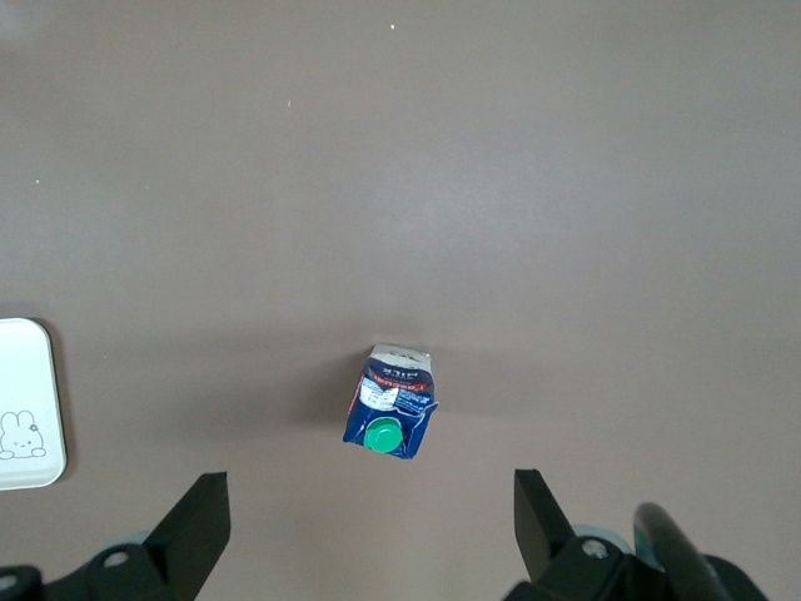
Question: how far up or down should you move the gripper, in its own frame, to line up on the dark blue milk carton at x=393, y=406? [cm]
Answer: 6 centimeters down.

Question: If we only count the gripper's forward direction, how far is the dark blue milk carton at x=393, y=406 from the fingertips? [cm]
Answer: 26 centimeters forward.

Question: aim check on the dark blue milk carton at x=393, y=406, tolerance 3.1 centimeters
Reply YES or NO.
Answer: NO.

